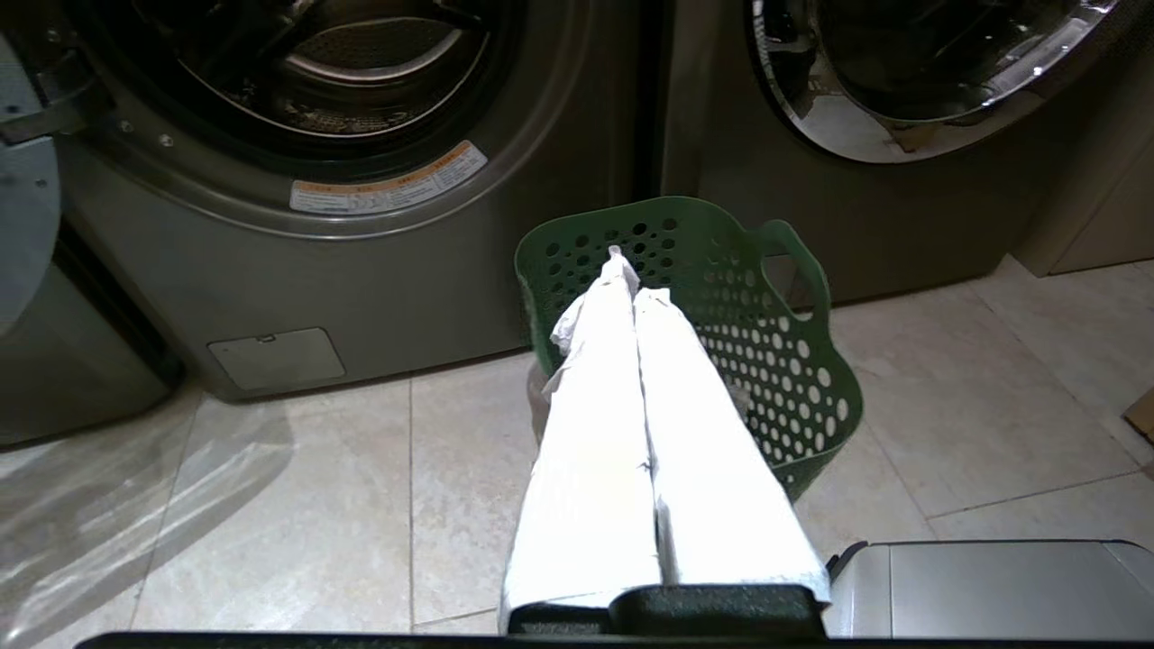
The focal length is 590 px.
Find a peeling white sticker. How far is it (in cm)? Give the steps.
Position in the image: (390, 195)
Endpoints: (291, 207), (487, 161)
Span in the image = √((487 − 291)² + (207 − 161)²) = 201 px
Actual span ≈ 24.8 cm
Distance from the camera = focal length × actual span ÷ span in the image = 590 × 24.8 ÷ 201 = 72.8 cm
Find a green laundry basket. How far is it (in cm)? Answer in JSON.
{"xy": [691, 251], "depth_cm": 78.8}
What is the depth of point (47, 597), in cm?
71.9
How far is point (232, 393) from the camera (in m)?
0.892
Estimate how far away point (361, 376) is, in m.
0.909
